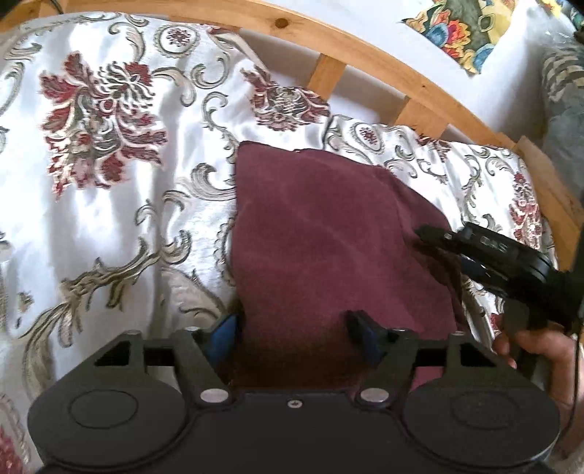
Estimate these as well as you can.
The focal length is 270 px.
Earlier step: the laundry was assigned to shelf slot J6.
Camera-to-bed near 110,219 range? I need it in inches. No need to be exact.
6
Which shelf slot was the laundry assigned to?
Slot J6
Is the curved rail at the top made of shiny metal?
No, the curved rail looks like light wood.
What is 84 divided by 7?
12
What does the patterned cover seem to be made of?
It seems to be made of woven fabric.
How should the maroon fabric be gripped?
Pinch a fold gently
